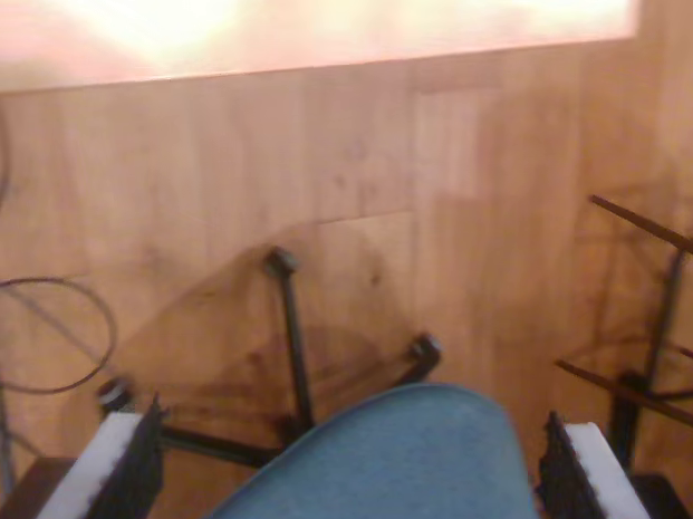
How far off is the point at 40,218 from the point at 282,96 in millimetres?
246

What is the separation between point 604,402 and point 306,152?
0.655m

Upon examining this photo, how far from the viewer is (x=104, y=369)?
742 mm

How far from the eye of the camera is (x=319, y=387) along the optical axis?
0.872m

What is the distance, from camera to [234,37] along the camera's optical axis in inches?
15.77

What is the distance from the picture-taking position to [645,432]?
102.8 cm

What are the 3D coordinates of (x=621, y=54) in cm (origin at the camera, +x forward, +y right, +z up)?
(70.3, 28.4, 21.2)

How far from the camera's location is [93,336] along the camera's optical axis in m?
0.721

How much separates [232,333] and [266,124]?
27.3cm

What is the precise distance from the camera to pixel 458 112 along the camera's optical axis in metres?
0.706

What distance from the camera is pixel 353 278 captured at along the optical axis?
32.51 inches

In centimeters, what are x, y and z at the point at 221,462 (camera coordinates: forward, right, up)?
(87.4, -15.9, -25.9)

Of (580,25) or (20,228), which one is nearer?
(580,25)

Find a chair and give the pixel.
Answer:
(383,462)

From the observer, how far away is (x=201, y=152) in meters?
0.638

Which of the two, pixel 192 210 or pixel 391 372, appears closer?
pixel 192 210

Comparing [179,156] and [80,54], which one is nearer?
[80,54]

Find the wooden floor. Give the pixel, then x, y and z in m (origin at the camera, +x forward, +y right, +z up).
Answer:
(327, 150), at (0.686, -0.019, 0.111)

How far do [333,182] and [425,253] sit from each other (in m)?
0.183
